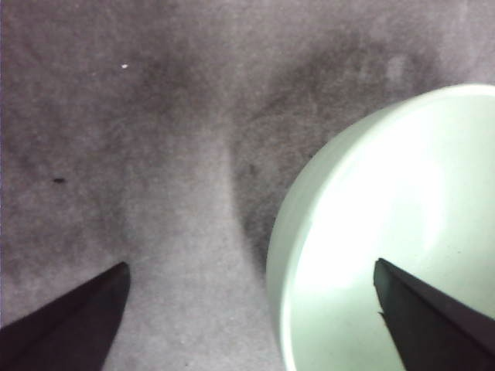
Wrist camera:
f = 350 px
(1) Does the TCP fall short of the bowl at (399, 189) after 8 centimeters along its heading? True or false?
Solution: False.
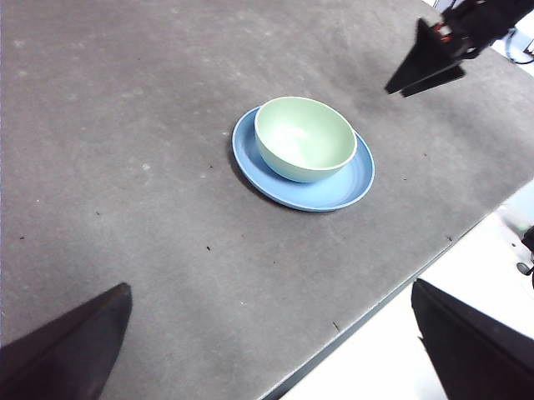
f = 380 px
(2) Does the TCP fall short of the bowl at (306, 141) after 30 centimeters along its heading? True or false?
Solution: True.
